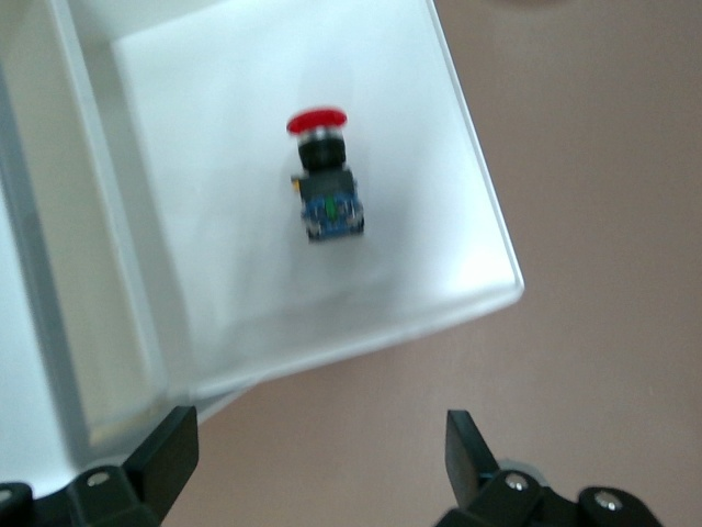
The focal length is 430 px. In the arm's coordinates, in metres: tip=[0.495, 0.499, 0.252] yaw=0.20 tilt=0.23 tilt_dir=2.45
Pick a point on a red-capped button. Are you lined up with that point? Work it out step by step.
Red-capped button: at (315, 118)
Spot straight below the gripper: (378, 342)
Offset right in the picture: about -0.023 m
Offset up in the picture: about 0.156 m
Picture right, in the arm's axes = (cos(yaw), sin(yaw)) = (cos(0.20), sin(0.20)) = (0.980, 0.199)
Picture up, in the arm's axes = (-sin(yaw), cos(yaw)) = (-0.199, 0.980)
Move = offset right * picture right + offset up * picture up = -0.023 * (0.980, 0.199) + 0.156 * (-0.199, 0.980) = (-0.054, 0.148) m
Target = tip + move = (0.495, 0.499) + (-0.054, 0.148) = (0.441, 0.647) m
Length of the move = sqrt((-0.054)^2 + 0.148^2) = 0.158 m
Lined up (within 0.02 m)? 0.158 >= 0.02, so no
